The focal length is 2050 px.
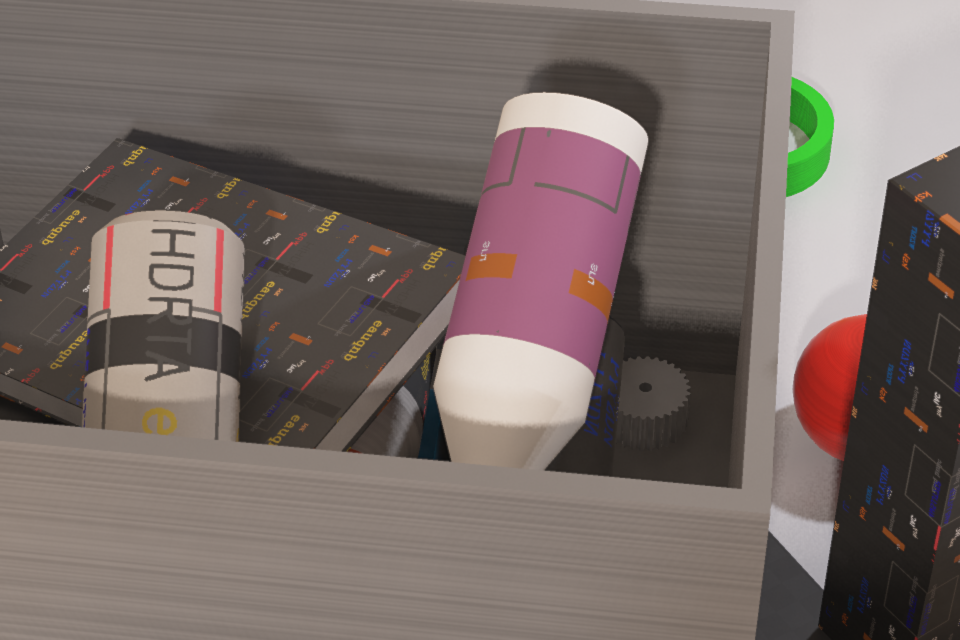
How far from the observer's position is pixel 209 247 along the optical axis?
796 mm

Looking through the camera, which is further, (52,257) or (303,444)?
(52,257)

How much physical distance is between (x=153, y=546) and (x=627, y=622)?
17.4 centimetres

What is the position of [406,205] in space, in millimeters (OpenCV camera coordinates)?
(-36, -56, 1001)

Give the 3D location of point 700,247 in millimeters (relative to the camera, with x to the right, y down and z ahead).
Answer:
(107, -35, 993)

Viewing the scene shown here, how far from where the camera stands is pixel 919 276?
0.761 metres

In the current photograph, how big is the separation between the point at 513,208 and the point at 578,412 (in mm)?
83

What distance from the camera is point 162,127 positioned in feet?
3.246

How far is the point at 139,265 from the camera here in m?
0.787

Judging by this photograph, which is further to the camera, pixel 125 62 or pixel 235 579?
pixel 125 62

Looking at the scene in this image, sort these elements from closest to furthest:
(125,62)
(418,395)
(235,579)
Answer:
(235,579)
(418,395)
(125,62)

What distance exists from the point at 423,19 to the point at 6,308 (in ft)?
0.740

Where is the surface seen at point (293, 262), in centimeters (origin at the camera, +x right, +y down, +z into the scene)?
(-7.9, -2.5, 87.3)

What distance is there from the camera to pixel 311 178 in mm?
998

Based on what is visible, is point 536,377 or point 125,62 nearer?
point 536,377

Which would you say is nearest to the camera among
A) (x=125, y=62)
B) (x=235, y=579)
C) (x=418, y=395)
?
(x=235, y=579)

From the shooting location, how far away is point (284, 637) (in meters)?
0.772

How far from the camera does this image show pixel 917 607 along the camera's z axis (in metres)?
0.852

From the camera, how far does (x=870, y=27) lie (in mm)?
1281

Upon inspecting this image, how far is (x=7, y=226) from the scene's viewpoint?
3.439 ft

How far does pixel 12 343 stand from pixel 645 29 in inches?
12.15

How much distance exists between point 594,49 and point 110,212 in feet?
0.753

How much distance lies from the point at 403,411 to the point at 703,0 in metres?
0.536
